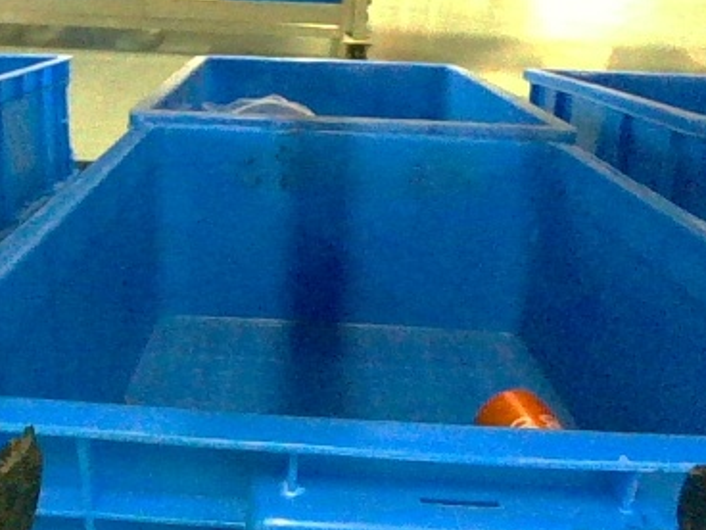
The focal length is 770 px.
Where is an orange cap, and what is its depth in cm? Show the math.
Pixel: (515, 409)
Edges: (483, 406), (552, 409)
Size in pixels = √((552 - 483)² + (409 - 406)²) = 69 px
Physical size ≈ 3.6 cm
Depth = focal length × physical size / size in pixels = 770 × 3.6 / 69 = 40.2 cm
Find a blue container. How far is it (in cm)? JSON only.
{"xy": [250, 333], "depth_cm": 59.1}
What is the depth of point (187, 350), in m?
0.566
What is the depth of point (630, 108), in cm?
69.7
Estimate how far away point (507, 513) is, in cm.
18.3
